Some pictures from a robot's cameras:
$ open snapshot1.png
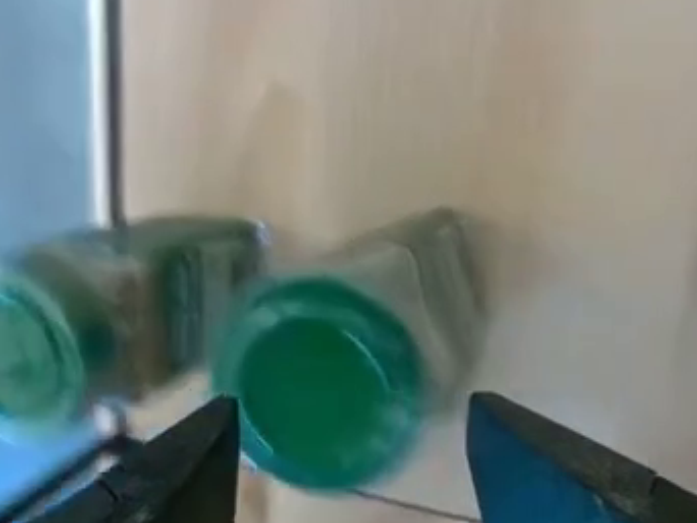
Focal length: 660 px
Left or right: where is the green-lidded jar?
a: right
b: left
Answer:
b
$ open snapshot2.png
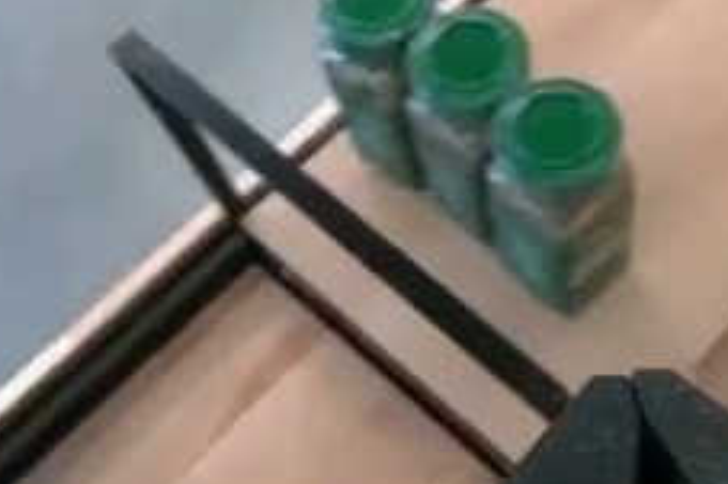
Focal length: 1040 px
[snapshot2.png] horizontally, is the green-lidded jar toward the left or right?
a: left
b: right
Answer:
b
